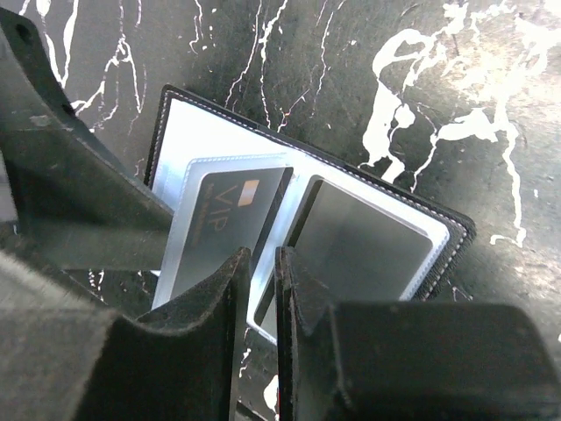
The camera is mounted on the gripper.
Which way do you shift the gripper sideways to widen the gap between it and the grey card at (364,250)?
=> left
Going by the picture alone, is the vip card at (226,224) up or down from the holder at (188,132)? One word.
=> down
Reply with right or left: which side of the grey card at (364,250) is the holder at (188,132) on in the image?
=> left
